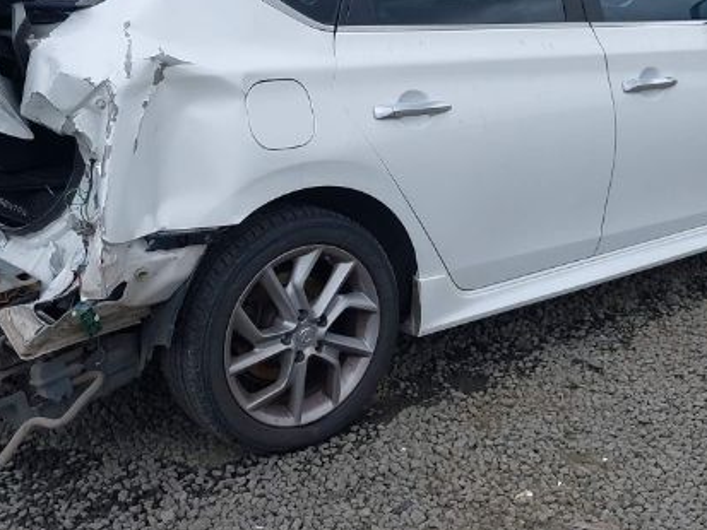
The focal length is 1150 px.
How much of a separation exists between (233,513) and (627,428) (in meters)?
1.28

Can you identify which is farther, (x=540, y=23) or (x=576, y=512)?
(x=540, y=23)

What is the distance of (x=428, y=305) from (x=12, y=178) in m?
1.39

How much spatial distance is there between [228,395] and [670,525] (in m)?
1.28

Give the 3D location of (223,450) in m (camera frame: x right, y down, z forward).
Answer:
(-0.40, 0.57, 3.62)

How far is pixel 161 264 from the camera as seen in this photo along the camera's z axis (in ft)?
9.99

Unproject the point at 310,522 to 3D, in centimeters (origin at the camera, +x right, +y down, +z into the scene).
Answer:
(-12, 71, 324)

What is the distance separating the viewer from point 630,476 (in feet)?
11.2

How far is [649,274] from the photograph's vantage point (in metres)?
4.93

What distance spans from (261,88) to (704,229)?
6.94ft

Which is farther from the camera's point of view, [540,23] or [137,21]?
[540,23]

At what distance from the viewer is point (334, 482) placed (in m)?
3.42

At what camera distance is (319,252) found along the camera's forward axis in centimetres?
340

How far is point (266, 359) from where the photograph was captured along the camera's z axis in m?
3.42

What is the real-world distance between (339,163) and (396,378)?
1043mm

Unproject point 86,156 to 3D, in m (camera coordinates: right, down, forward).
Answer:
(-0.70, -0.29, 3.02)

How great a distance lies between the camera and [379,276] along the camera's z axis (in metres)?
3.54

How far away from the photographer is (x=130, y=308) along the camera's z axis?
121 inches

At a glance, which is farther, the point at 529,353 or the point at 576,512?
the point at 529,353

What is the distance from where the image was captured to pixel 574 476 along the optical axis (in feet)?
11.2

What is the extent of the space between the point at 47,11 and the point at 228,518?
1.49m
